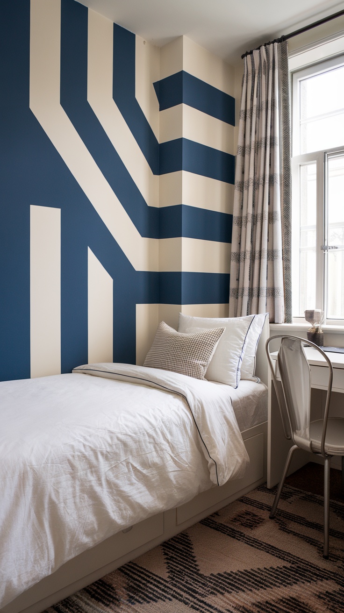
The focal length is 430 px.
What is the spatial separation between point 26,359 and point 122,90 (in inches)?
72.9

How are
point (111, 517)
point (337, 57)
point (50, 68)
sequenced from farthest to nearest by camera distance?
point (337, 57), point (50, 68), point (111, 517)

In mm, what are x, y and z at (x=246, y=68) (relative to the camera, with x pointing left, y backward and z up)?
(-538, -3100, 1718)

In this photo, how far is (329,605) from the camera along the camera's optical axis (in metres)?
1.49

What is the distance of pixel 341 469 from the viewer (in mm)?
2574

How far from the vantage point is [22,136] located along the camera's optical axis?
2.32 meters

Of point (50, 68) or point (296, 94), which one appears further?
point (296, 94)

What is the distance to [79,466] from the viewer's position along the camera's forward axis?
1.43m

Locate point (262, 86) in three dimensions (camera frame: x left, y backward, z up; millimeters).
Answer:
(-635, -3002, 1537)

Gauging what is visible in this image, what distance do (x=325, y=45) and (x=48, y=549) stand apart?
320cm

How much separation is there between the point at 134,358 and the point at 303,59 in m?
2.38

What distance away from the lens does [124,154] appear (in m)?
2.87

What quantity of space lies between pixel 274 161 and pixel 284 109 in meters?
0.37

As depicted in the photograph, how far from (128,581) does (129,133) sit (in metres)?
2.55

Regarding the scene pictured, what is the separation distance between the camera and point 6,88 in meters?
2.25

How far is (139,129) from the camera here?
2965mm

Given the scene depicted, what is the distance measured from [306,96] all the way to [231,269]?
1.35 m

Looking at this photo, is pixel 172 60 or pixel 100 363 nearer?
pixel 100 363

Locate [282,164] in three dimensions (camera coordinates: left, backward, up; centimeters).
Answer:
(-77, -299, 99)

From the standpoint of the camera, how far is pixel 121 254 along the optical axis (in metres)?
2.86

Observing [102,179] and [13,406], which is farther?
[102,179]

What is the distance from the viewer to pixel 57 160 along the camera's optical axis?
98.0 inches

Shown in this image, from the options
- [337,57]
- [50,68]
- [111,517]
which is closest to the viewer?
[111,517]
